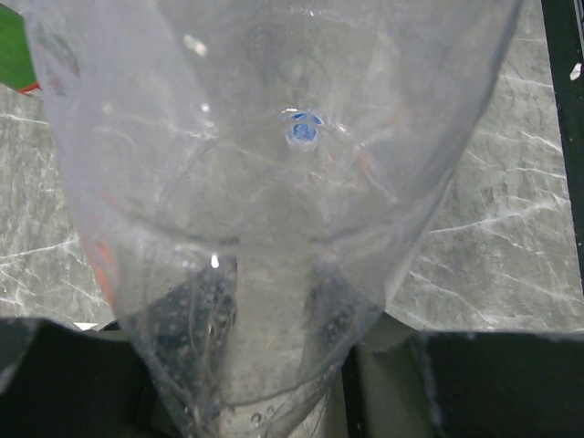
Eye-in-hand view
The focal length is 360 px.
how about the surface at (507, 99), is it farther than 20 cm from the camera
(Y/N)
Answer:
Y
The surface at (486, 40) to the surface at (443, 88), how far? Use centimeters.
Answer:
5.6 cm
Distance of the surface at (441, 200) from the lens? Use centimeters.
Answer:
28.3 cm
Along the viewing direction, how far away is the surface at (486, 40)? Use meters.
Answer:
0.298 m
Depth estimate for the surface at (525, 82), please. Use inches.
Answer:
11.2 in
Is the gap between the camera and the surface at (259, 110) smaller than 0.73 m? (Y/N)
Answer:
Y
